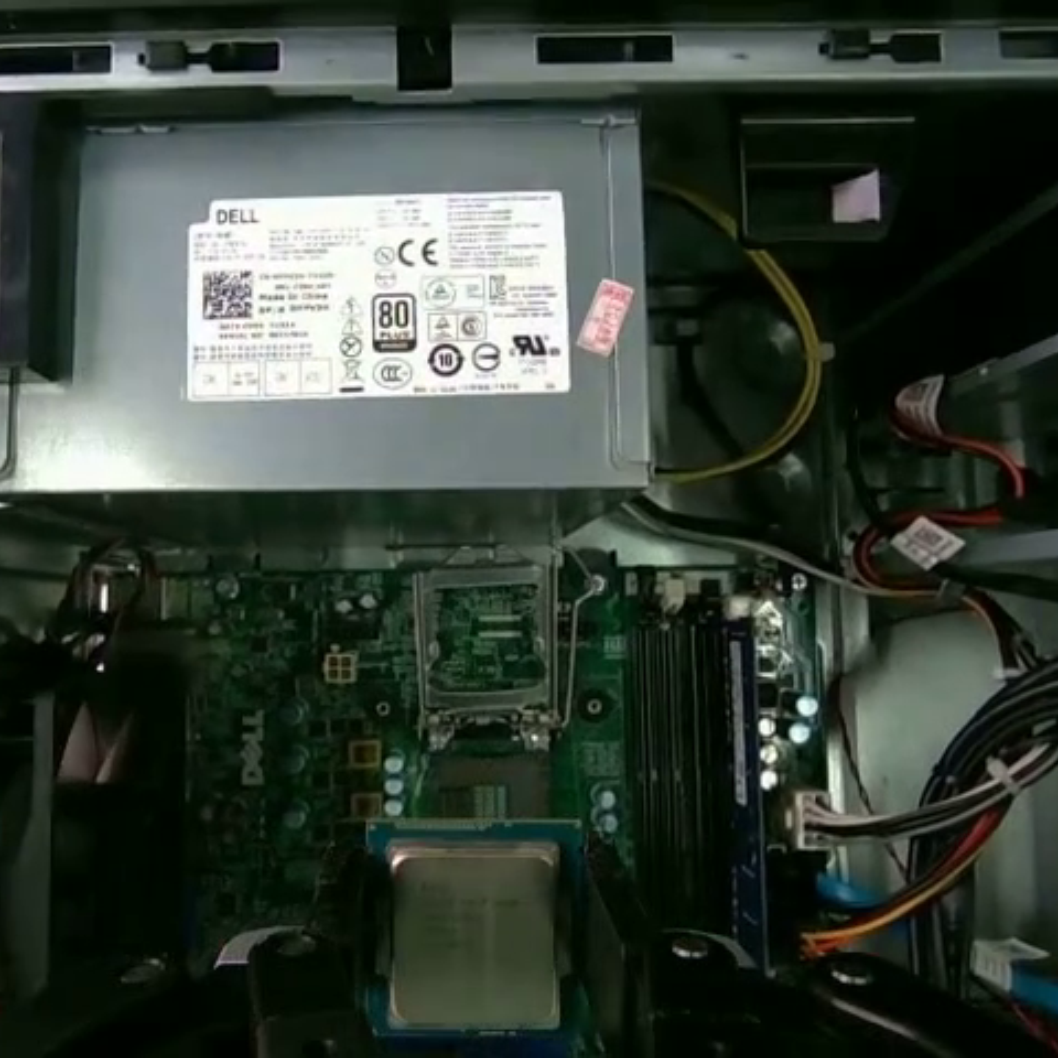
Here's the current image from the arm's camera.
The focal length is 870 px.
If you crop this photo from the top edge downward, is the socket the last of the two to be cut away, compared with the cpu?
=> no
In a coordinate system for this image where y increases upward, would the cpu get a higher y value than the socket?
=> no
